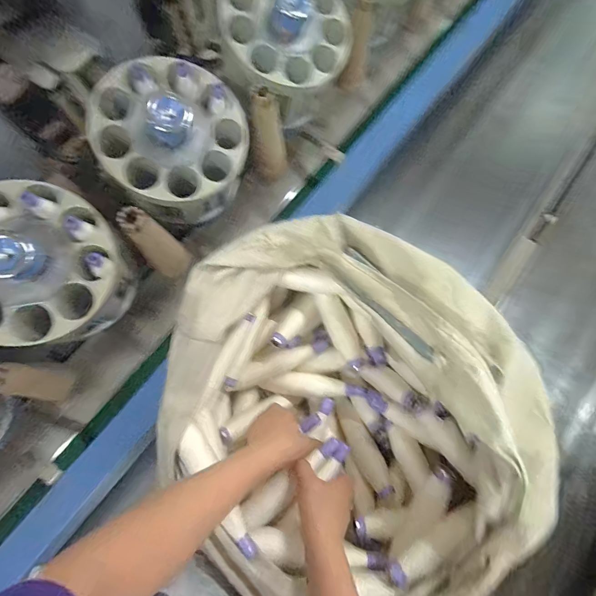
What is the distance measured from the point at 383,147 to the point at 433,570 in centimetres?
132.3

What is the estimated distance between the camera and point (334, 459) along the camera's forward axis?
0.489 meters

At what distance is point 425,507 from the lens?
451 mm

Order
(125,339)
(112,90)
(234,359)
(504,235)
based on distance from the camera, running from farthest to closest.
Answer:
(504,235), (125,339), (112,90), (234,359)

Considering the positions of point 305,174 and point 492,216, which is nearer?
point 305,174

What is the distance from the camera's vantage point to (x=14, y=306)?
505mm

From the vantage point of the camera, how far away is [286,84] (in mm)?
643

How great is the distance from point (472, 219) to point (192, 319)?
1.457 m

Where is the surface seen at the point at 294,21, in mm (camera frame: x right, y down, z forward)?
(-7, -522, 645)

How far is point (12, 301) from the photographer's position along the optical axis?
0.507 meters

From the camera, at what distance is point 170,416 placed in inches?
17.94

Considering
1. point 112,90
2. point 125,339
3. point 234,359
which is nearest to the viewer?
point 234,359

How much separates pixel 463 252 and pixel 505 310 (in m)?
0.278

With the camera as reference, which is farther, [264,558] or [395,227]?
[395,227]

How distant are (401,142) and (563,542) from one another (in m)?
1.535

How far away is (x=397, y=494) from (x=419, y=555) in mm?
110

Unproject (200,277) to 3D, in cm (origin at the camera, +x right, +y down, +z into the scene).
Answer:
(-13.1, -2.8, 45.8)

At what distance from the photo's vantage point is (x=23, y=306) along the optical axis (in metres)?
0.515

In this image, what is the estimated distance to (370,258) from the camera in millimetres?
494

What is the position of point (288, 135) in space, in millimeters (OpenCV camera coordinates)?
(-34, -587, 1237)

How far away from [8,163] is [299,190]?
87.2cm

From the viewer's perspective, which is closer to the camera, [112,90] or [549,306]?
[112,90]

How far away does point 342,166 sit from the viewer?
127.0 cm
